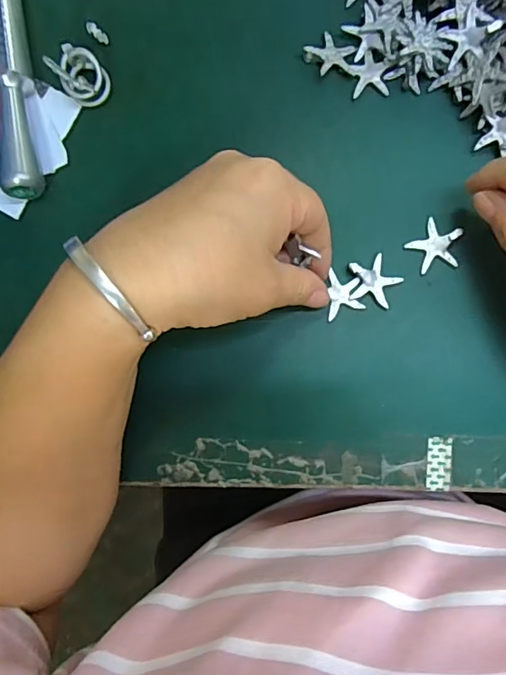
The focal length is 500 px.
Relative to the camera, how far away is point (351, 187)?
282mm

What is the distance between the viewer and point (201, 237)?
0.19 m

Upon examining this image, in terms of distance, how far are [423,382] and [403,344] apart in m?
0.02

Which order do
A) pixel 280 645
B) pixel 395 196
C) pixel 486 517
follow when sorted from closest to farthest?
pixel 280 645 < pixel 486 517 < pixel 395 196

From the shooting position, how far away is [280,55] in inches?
11.32

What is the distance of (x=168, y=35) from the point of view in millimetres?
291

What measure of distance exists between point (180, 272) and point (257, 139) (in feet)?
0.44

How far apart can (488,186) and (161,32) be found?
19.7 cm

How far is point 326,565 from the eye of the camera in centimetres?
22.3

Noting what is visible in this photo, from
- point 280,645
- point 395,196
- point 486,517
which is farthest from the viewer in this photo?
point 395,196

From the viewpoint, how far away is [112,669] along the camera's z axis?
6.91 inches

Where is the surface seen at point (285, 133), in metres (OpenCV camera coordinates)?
(0.018, -0.114, 0.288)

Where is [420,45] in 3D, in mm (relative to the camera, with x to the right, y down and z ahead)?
(88, -152, 268)

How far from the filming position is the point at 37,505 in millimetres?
208

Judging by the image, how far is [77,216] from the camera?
29.1cm

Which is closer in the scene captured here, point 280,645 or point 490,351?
point 280,645

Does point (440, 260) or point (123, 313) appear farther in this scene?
point (440, 260)

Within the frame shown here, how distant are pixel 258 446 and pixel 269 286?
96 mm

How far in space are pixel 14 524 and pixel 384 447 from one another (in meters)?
0.18

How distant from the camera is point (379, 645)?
7.38 inches

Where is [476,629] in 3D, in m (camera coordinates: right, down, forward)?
(0.089, 0.116, 0.193)

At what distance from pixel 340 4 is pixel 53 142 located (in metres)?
0.18

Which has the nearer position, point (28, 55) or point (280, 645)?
point (280, 645)
